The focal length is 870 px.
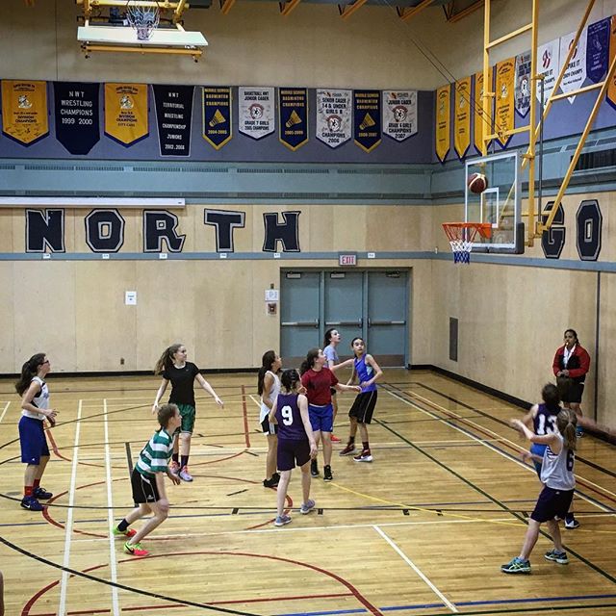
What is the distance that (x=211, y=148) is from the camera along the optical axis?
22.2 metres

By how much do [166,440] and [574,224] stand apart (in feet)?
32.2

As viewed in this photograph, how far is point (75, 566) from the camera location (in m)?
9.12

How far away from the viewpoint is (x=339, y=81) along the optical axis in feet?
74.2

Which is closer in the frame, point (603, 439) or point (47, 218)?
point (603, 439)

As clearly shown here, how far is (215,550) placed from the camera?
9.66 metres

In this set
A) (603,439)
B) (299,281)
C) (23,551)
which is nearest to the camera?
(23,551)

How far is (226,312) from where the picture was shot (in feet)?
74.0

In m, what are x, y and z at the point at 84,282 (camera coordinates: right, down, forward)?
(-5.61, -0.64, 21.86)

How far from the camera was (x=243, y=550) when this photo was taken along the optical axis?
9.66m

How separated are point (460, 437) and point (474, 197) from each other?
5284 mm

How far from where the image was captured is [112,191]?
21781 mm

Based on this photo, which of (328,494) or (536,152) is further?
(536,152)

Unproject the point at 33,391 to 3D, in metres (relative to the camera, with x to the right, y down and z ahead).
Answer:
(-3.42, 1.04, 10.85)

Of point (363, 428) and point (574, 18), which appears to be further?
point (574, 18)

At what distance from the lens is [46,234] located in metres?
21.6

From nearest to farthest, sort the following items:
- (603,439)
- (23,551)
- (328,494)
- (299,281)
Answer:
(23,551)
(328,494)
(603,439)
(299,281)

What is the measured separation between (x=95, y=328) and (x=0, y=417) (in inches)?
202

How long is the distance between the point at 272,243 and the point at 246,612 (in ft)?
50.2

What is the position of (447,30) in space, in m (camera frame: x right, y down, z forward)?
(3.57, -7.12, 22.34)

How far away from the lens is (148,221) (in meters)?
22.0

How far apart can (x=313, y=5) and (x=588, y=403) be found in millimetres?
12679

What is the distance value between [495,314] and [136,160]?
964 centimetres
